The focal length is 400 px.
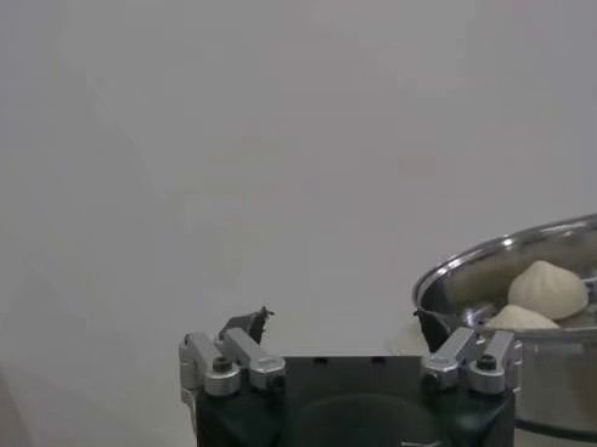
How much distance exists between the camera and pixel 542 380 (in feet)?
0.798

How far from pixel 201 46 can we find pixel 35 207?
341mm

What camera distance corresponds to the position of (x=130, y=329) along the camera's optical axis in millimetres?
638

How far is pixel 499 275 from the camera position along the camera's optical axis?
0.450 meters

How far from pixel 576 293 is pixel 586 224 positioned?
9.1cm

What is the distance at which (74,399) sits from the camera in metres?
0.652

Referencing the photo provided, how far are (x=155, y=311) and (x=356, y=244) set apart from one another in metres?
0.332

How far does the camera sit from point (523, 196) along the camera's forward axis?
61.9 centimetres

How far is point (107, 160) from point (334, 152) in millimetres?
336

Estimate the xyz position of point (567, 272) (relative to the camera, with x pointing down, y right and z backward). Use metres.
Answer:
(0.051, 0.280, -0.398)

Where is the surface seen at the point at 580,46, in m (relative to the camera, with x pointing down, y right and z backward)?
(-0.276, 0.440, -0.593)

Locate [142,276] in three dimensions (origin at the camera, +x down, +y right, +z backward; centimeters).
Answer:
(8.1, -23.8, -62.7)

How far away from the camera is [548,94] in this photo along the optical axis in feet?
1.969

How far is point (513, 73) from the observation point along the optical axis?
593mm

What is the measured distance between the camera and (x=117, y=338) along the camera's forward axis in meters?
0.640

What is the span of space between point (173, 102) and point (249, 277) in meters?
0.283

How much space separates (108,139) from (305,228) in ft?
1.044

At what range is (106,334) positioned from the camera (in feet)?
2.095
